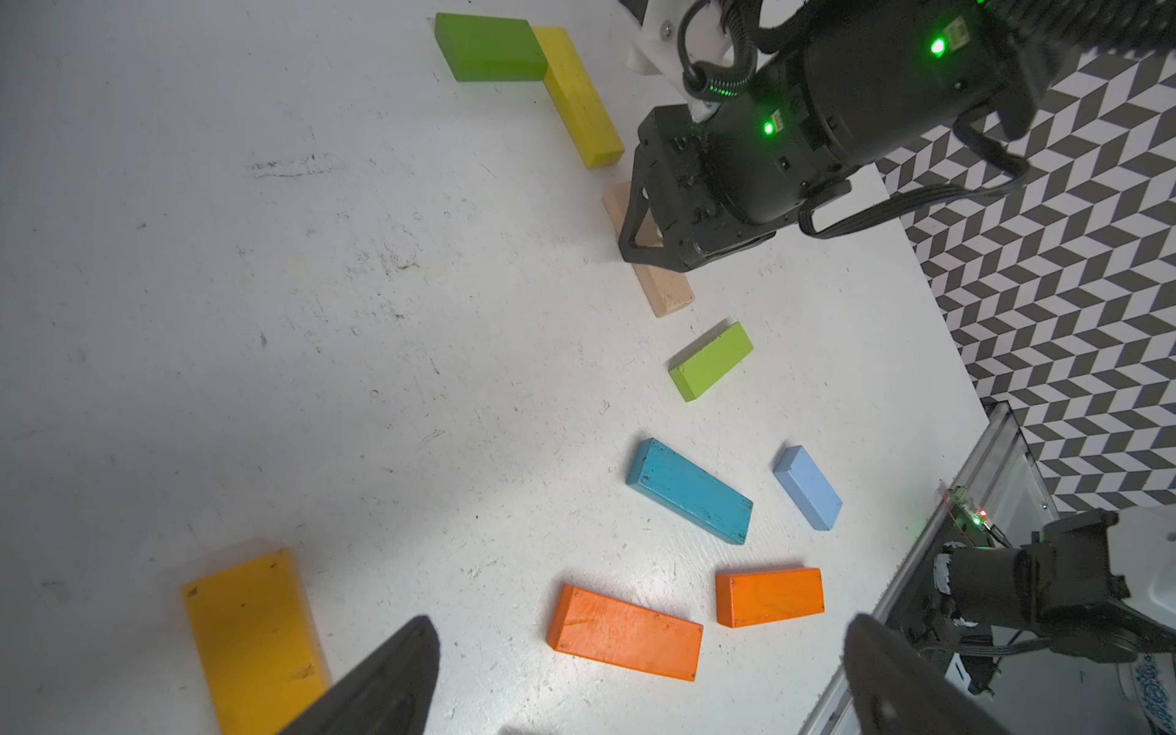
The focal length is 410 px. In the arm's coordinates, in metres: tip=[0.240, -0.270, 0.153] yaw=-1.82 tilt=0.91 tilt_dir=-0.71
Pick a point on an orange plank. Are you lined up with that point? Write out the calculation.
Orange plank: at (628, 634)
Where the gripper would land, going straight down: (489, 577)
Error right in the picture ≈ 0.074 m
Error up in the picture ≈ -0.029 m
Picture right, in the arm's axes = (cos(yaw), sin(yaw)) = (cos(-1.82), sin(-1.82)) = (-0.247, -0.969)
Picture up, in the arm's axes = (-sin(yaw), cos(yaw)) = (0.969, -0.247)
Move = error right × picture right + error up × picture up = 0.074 × (-0.247, -0.969) + (-0.029) × (0.969, -0.247) = (-0.046, -0.065) m
Target = tip + move = (0.240, -0.270) + (-0.046, -0.065) = (0.194, -0.335) m
Length of the move = √((-0.046)² + (-0.065)²) = 0.080 m
Lined up (within 0.02 m)? 0.080 ≥ 0.02, so no
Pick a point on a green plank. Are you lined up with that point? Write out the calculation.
Green plank: at (489, 48)
Where the gripper would land, going straight down: (489, 577)
Error right in the picture ≈ -0.032 m
Error up in the picture ≈ 0.289 m
Picture right, in the arm's axes = (cos(yaw), sin(yaw)) = (cos(-1.82), sin(-1.82)) = (-0.247, -0.969)
Picture up, in the arm's axes = (-sin(yaw), cos(yaw)) = (0.969, -0.247)
Move = error right × picture right + error up × picture up = -0.032 × (-0.247, -0.969) + 0.289 × (0.969, -0.247) = (0.288, -0.040) m
Target = tip + move = (0.240, -0.270) + (0.288, -0.040) = (0.528, -0.310) m
Length of the move = √(0.288² + (-0.040)²) = 0.291 m
Lined up (within 0.02 m)? 0.291 ≥ 0.02, so no
